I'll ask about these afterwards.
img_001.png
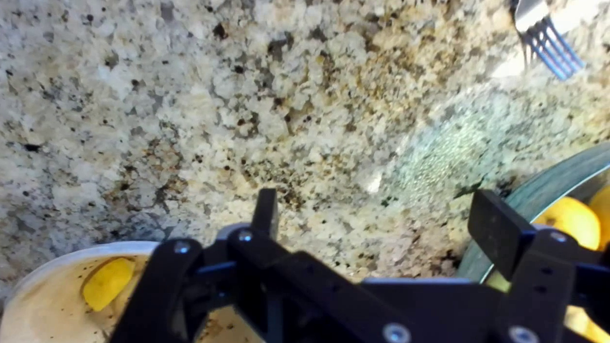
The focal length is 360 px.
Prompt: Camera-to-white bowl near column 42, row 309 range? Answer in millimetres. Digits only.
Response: 284

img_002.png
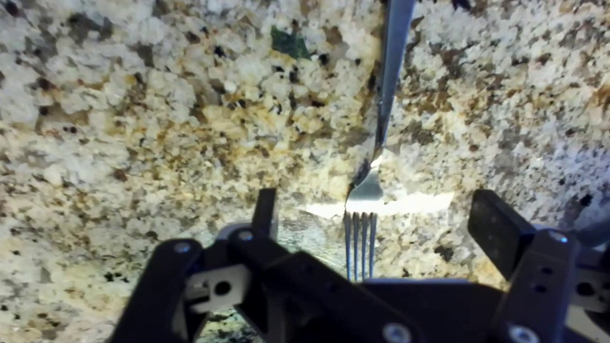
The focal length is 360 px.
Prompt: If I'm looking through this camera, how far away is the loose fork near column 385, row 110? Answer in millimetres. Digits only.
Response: 222

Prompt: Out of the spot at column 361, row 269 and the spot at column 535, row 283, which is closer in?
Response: spot at column 535, row 283

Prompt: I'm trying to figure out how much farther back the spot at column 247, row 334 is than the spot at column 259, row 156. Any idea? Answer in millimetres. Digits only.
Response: 60

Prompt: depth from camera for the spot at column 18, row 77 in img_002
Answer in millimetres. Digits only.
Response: 192

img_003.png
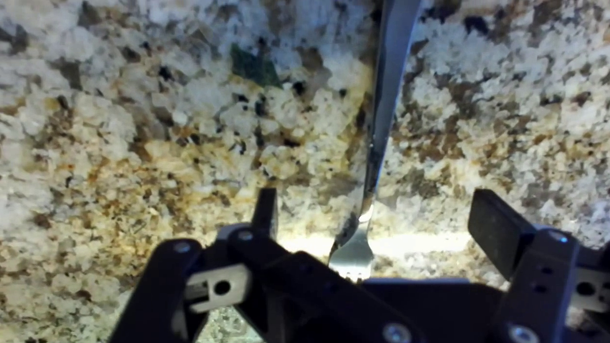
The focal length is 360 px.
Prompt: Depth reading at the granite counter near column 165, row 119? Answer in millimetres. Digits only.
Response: 164

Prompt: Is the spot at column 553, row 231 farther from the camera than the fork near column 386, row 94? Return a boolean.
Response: false

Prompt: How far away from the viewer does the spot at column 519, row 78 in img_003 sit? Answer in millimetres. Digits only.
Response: 168

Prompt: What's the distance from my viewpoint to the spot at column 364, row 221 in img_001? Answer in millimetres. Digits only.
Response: 330

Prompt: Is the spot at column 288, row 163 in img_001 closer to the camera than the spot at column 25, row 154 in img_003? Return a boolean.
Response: false

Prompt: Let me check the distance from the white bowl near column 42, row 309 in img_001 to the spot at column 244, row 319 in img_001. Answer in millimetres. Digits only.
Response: 262

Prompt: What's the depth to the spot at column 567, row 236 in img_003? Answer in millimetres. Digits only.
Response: 115

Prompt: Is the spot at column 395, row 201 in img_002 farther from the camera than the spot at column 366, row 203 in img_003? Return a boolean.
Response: true

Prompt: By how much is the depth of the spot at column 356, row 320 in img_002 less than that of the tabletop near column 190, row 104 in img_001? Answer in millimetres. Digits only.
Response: 201

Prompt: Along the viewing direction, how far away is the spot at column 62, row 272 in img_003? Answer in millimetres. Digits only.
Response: 188

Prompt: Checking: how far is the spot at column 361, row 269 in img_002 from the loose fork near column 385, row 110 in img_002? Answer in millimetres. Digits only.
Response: 122

